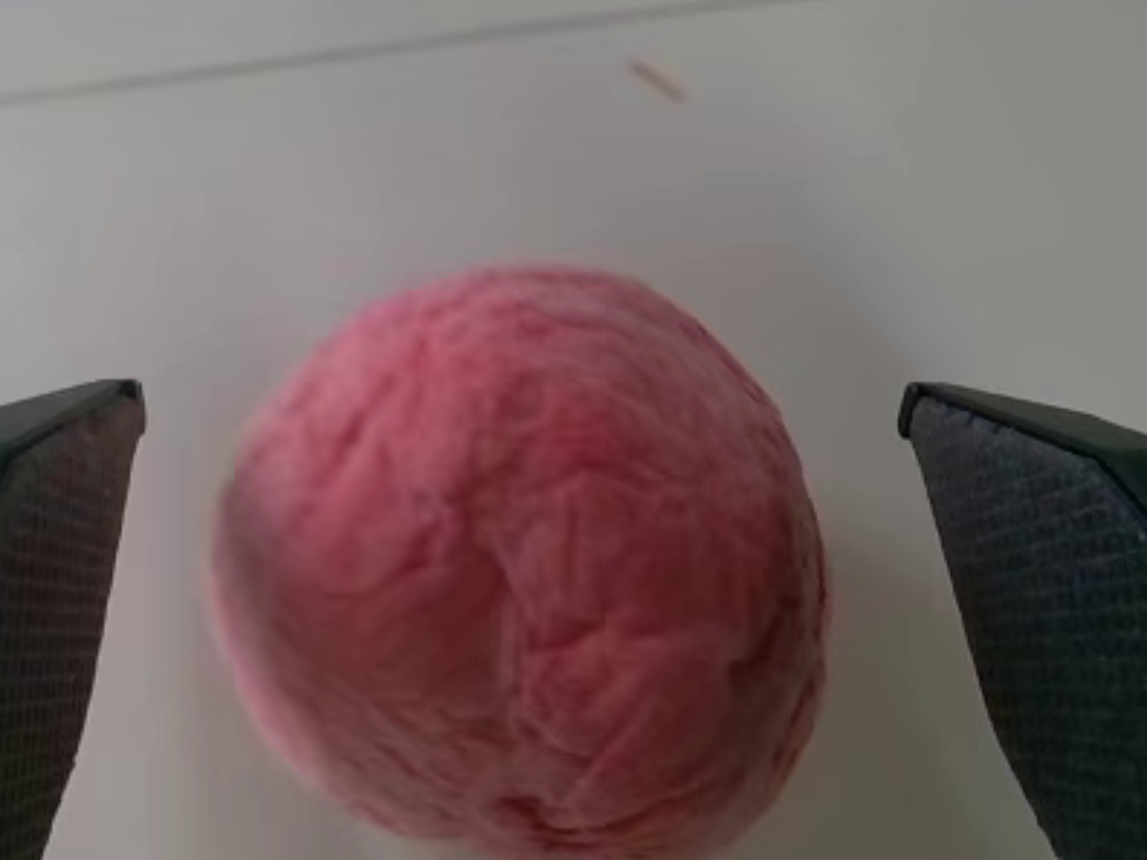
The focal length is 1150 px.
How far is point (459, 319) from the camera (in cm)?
9.3
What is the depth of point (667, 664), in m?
0.083
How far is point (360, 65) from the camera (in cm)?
19.9
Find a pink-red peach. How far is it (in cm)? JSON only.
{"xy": [522, 568], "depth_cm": 8.3}
